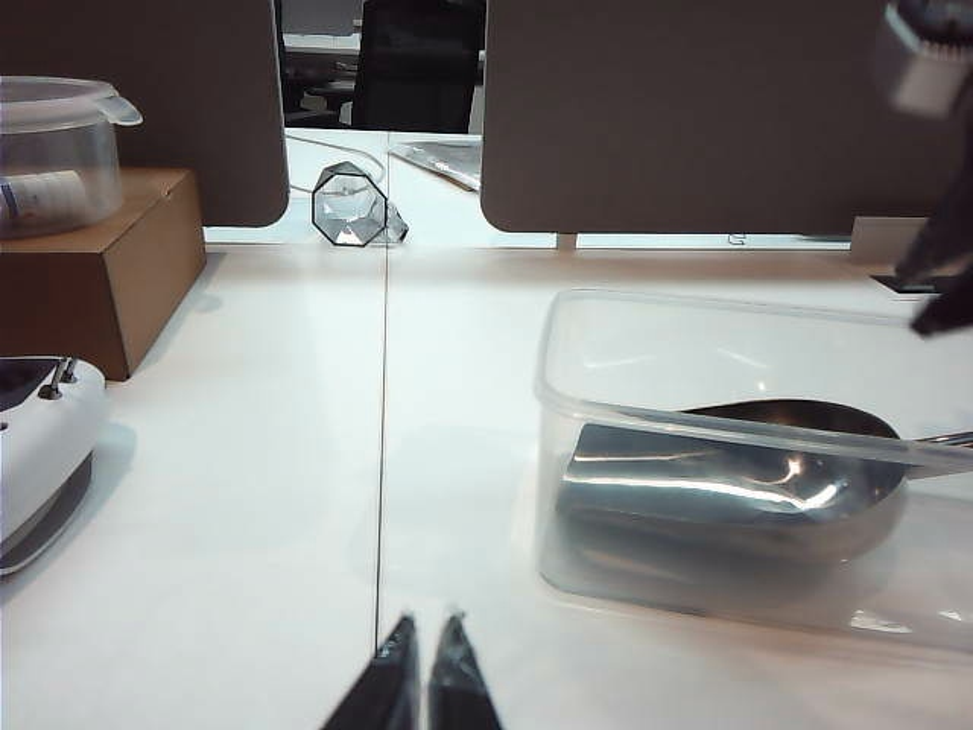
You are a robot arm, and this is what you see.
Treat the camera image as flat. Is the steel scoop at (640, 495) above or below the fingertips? In the camera image, the steel scoop at (640, 495) is above the fingertips.
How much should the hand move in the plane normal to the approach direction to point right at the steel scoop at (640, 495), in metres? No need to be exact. To line the gripper up with the steel scoop at (640, 495) in its own frame, it should move 0.08 metres to the right and 0.14 metres down.
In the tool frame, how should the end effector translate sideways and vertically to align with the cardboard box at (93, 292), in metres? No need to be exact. Go 0.25 metres to the left and 0.09 metres down.
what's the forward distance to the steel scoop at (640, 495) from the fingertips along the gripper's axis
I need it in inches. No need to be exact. Looks like 8 inches.
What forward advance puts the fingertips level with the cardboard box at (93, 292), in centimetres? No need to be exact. Approx. 33 centimetres.
